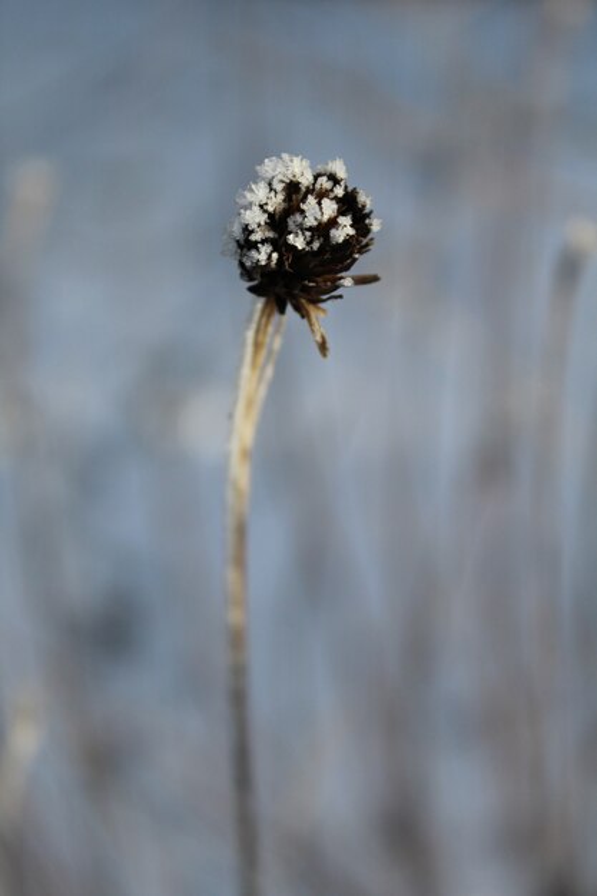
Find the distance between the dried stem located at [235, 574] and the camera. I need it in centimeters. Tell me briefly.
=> Close to 16.8 cm.
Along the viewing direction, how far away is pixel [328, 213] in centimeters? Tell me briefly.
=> About 14.6 cm.
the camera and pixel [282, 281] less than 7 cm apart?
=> No
